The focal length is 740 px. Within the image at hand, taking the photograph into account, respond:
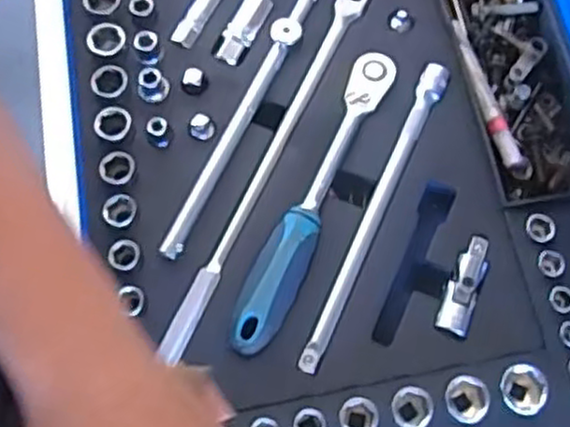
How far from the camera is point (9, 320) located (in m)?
0.309

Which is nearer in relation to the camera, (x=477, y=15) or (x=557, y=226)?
(x=557, y=226)

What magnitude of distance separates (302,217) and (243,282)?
0.060m

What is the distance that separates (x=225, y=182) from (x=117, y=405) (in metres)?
0.242

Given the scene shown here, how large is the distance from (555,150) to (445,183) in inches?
4.04

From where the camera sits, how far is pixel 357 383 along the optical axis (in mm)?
479

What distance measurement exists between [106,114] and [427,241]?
0.247 m

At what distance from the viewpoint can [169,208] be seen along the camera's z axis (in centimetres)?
51.7

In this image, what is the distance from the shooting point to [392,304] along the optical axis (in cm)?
50.0

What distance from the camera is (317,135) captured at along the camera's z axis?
1.778ft

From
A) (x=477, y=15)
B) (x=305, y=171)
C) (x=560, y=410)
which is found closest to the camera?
(x=560, y=410)

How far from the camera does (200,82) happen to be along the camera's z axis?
554 mm

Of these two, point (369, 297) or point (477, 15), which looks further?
point (477, 15)

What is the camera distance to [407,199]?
0.524 m

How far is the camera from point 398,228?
0.517 m

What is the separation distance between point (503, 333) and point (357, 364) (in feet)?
0.327

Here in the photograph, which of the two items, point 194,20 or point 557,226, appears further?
point 194,20

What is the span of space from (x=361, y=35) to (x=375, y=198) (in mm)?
136

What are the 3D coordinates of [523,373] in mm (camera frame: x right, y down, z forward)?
(153, 102, 468)

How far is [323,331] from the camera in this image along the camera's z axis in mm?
492

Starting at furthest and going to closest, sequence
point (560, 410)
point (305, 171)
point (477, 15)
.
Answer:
1. point (477, 15)
2. point (305, 171)
3. point (560, 410)

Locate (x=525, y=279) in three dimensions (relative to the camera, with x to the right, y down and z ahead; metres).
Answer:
(0.166, 0.045, 0.499)

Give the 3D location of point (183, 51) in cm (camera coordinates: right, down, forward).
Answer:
(-7.7, -12.5, 56.6)
